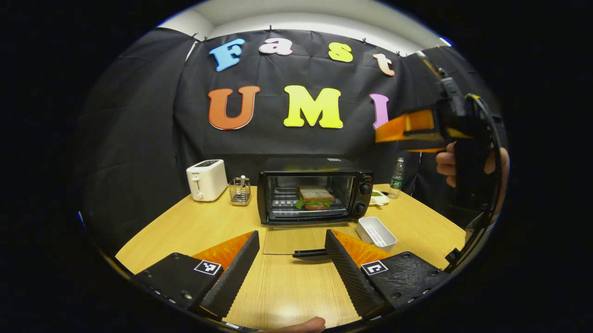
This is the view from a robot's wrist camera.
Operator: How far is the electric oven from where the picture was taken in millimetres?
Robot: 471 millimetres
